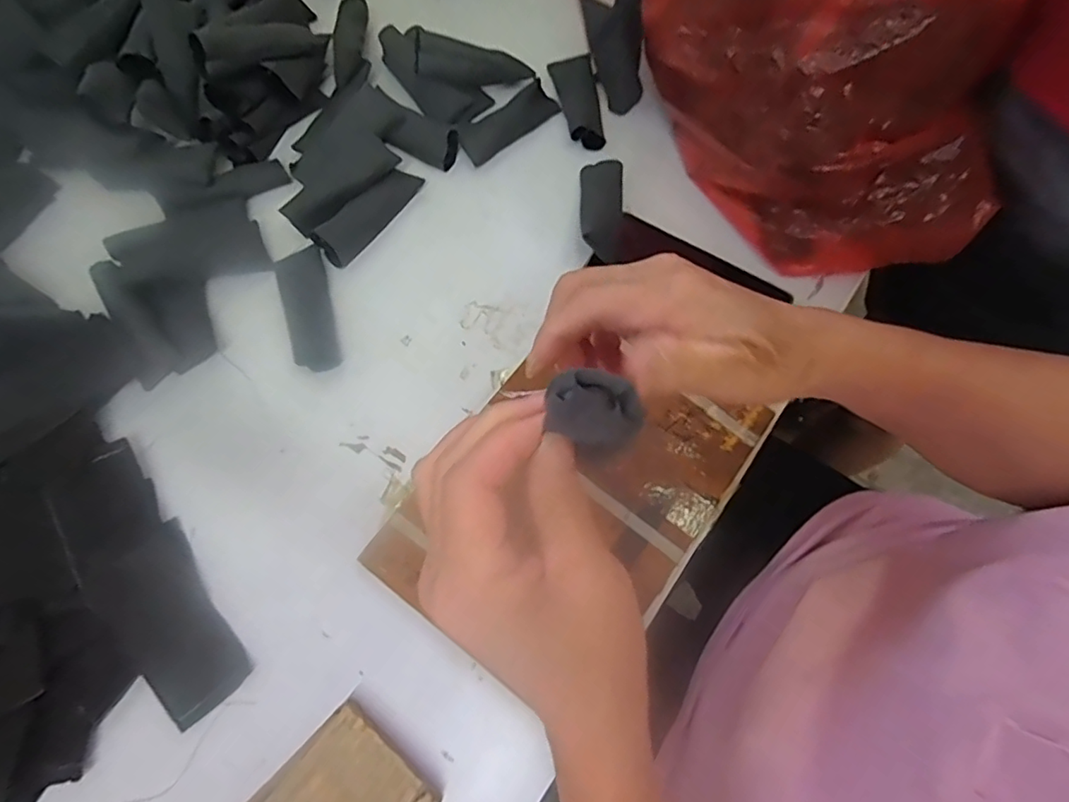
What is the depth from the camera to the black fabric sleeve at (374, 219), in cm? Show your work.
Edge pixels: (325, 254), (421, 178)
Real size parallel to the image plane ~ 10.3 cm
Size in pixels = sqrt((421 - 325)**2 + (254 - 178)**2) = 122 px
Focal length ~ 560 px
Distance from the camera = focal length * real size / size in pixels = 560 * 10.3 / 122 = 47.3 cm
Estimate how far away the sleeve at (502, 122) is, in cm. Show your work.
Edge pixels: (463, 150), (546, 94)
Real size parallel to the image plane ~ 9.0 cm
Size in pixels = sqrt((546 - 463)**2 + (150 - 94)**2) = 100 px
Distance from the camera = focal length * real size / size in pixels = 560 * 9.0 / 100 = 50.4 cm
